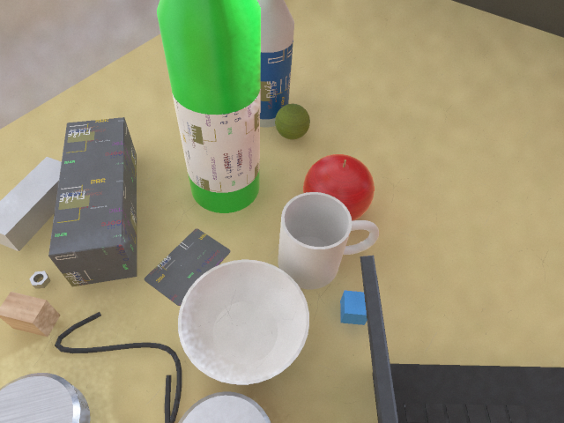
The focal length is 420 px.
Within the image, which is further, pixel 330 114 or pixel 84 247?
pixel 330 114

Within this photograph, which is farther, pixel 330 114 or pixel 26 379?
pixel 330 114

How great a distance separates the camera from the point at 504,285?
0.474m

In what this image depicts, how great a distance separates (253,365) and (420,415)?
6.24 inches

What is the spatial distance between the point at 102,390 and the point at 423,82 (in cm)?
63.8

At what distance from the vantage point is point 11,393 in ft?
1.145

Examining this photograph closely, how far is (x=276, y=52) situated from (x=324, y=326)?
333 millimetres

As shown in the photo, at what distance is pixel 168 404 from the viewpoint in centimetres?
37.8

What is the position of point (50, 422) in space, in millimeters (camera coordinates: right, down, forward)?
(-187, 171, 337)

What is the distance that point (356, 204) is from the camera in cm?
46.3

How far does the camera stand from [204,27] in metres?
0.327

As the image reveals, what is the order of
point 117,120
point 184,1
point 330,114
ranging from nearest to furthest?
point 184,1
point 117,120
point 330,114

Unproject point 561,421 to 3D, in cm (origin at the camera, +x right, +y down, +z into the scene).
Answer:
(25.4, 19.1, 37.8)

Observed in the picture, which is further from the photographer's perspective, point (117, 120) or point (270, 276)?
point (117, 120)

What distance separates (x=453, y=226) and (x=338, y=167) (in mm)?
174

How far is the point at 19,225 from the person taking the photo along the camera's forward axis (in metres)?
0.458

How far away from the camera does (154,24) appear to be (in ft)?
2.956

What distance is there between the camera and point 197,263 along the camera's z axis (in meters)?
0.471

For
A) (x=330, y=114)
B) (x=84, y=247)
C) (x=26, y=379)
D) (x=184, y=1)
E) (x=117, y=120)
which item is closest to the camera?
(x=184, y=1)

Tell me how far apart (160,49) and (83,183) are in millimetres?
367

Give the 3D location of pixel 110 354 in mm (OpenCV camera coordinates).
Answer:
(-167, 140, 406)

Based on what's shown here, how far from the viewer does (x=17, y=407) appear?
34.3cm

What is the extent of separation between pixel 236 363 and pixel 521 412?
266 millimetres
